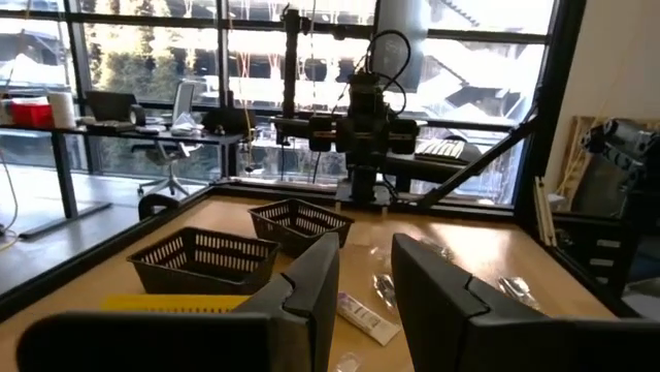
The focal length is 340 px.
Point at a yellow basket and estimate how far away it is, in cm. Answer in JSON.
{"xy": [187, 304], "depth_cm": 32.3}
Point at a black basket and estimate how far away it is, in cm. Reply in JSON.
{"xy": [202, 261], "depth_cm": 48.3}
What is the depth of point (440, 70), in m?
2.78
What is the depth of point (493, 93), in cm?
279.1
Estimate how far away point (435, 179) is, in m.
0.97
